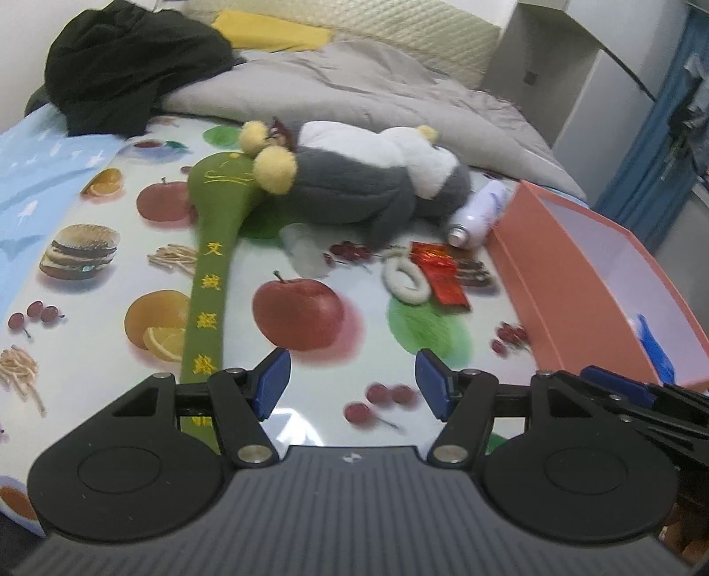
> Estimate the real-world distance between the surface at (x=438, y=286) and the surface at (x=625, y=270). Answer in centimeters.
43.8 cm
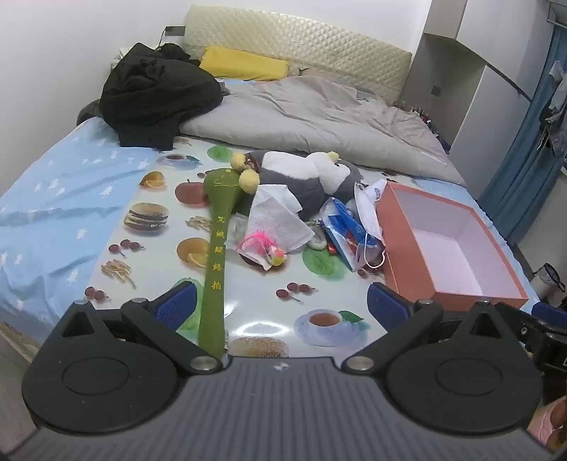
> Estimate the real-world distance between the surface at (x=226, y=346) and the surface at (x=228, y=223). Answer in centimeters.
24.1 cm
